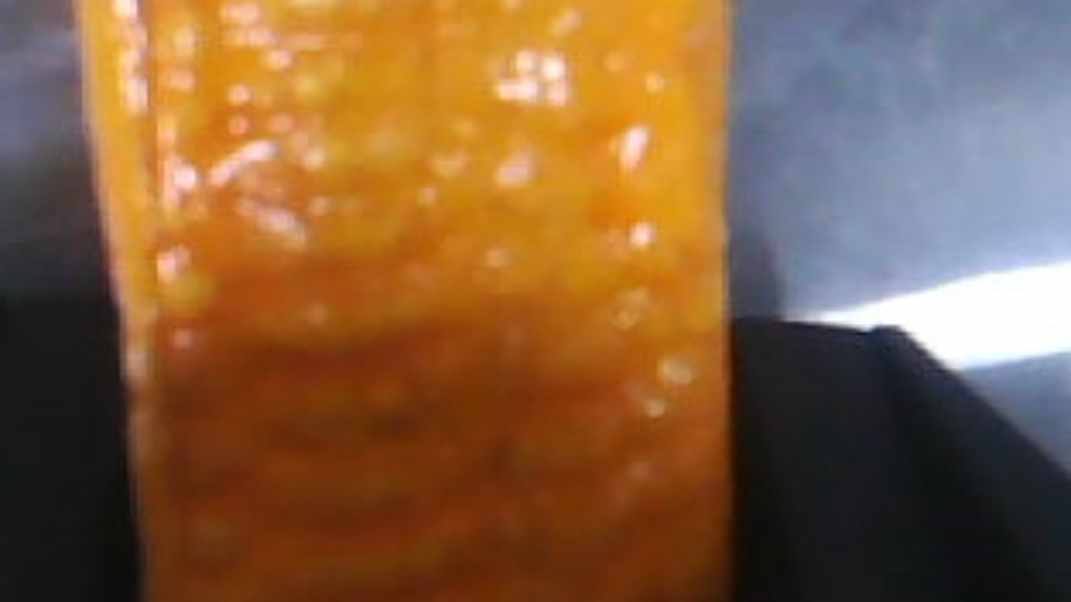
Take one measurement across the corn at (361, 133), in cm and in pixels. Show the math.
True span ~ 3.6 cm
Edge pixels: (92, 138), (722, 128)
Span in pixels = sqrt((722 - 92)**2 + (138 - 128)**2) = 630 px
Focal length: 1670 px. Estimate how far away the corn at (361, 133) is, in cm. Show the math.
Depth = focal length * true span / span in pixels = 1670 * 3.6 / 630 = 9.5 cm
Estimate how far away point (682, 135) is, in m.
0.094
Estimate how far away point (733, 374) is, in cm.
10.6
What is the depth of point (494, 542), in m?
0.092
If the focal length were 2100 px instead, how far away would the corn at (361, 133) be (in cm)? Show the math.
Depth = focal length * true span / span in pixels = 2100 * 3.6 / 630 = 12.0 cm
